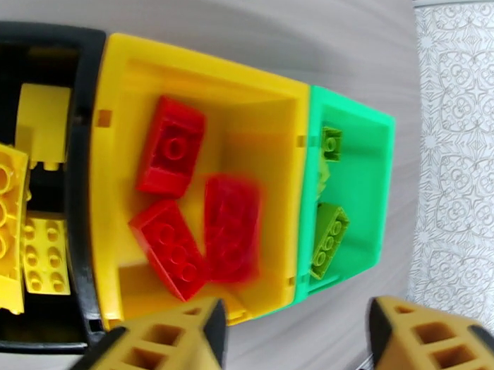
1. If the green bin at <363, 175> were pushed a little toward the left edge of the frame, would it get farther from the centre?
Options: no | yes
no
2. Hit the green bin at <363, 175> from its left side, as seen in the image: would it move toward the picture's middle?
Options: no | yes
no
